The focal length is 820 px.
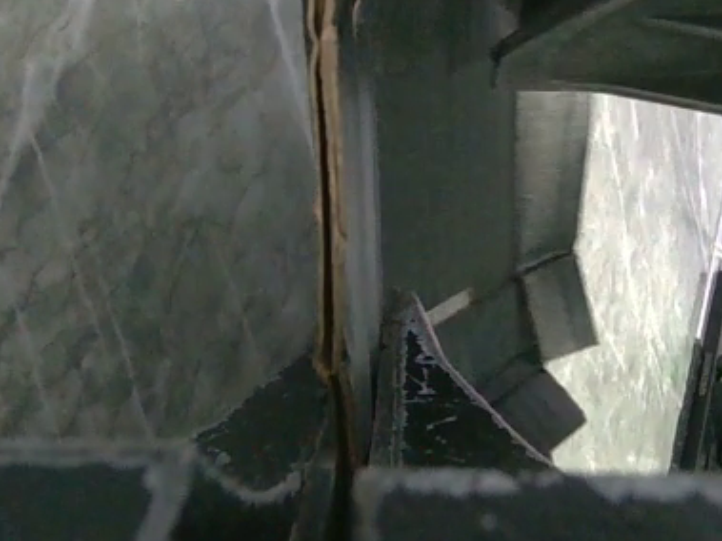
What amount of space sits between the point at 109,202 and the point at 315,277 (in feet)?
0.217

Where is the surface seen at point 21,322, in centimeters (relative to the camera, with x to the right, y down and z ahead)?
(-6.3, 0.9, 15.9)

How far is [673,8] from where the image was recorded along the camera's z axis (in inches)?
7.13

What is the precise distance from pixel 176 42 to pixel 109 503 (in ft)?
0.563

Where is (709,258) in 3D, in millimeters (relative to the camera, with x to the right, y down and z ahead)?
(239, -9, 548)

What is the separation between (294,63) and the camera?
0.732 feet

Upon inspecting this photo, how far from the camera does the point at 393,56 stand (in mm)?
193

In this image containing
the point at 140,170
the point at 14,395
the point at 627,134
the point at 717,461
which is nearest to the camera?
the point at 14,395

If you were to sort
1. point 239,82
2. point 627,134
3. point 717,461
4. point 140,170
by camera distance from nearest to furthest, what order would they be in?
point 140,170, point 239,82, point 627,134, point 717,461

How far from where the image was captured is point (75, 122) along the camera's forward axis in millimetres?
169

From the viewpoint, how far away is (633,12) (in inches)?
7.18

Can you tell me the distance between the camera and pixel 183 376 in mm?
188

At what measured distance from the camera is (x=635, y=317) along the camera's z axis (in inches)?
16.52

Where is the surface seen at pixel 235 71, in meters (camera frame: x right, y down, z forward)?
(-0.031, -0.050, 0.205)

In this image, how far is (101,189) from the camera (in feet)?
0.569

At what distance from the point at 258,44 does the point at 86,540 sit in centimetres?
19.2

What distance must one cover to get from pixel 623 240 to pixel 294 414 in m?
0.355

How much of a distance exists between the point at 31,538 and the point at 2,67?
0.472 ft

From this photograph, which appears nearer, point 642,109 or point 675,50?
point 675,50

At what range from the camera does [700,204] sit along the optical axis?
0.535 metres

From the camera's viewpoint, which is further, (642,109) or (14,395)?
(642,109)

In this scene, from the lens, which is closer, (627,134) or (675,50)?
(675,50)

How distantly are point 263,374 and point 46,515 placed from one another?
0.174m
